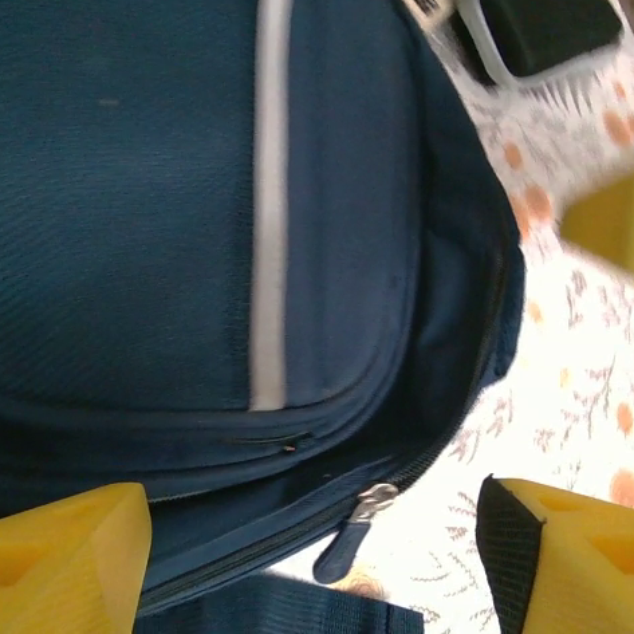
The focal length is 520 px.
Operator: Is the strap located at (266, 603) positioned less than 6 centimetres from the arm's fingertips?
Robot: no
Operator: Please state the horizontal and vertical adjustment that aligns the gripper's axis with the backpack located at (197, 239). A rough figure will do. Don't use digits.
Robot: left by four centimetres; up by two centimetres
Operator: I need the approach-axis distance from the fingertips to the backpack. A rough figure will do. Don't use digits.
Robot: eight centimetres
